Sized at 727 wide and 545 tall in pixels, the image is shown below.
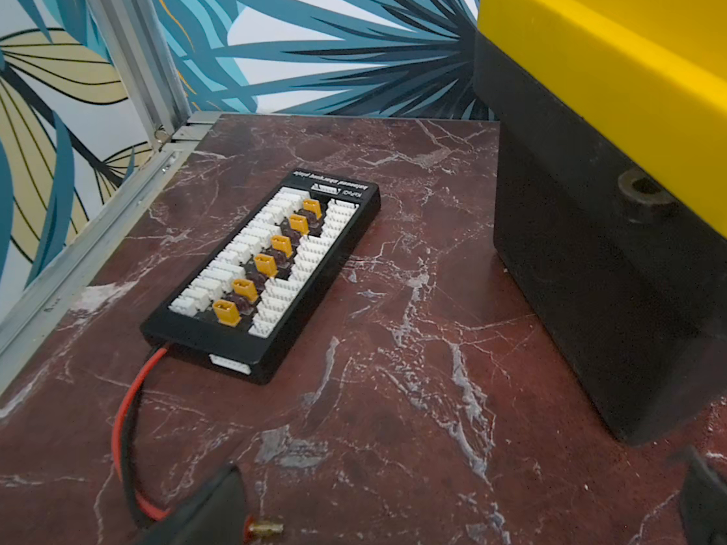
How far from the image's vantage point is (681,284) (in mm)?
103

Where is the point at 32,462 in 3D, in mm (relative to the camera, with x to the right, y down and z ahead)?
(-135, 74, 230)

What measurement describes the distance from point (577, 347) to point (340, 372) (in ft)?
0.390

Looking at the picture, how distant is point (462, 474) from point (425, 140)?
0.269 metres

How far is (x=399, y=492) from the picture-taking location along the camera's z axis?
0.193m

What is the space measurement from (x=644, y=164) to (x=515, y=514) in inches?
5.58

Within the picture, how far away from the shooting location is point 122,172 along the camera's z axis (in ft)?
1.494

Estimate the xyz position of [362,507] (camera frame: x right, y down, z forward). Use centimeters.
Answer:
(0.2, 9.0, 19.2)

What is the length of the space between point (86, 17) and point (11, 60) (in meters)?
0.086

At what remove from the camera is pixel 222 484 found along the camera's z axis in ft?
0.321

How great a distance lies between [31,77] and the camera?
36.5 centimetres

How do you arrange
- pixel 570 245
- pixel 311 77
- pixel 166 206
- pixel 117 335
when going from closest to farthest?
pixel 570 245
pixel 117 335
pixel 166 206
pixel 311 77

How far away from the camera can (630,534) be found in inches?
6.52

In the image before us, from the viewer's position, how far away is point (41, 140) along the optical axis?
378mm

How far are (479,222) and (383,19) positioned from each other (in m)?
0.214

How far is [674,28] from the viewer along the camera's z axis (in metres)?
0.097

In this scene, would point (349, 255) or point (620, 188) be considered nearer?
point (620, 188)

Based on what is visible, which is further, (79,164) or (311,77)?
(311,77)

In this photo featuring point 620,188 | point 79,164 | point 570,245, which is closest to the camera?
point 620,188

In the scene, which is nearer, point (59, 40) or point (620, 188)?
point (620, 188)

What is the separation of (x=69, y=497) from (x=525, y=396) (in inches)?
7.74

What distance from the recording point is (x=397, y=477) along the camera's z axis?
7.76 inches

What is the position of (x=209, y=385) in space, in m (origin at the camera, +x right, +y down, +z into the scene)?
(-0.071, 0.050, 0.242)
